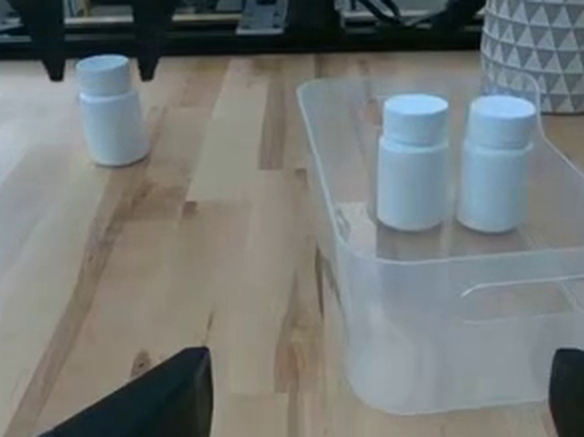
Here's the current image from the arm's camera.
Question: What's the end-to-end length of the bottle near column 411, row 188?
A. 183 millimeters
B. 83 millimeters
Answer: B

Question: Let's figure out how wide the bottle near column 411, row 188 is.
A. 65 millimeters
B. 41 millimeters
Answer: B

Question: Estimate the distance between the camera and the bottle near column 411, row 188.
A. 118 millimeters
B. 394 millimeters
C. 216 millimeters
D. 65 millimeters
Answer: B

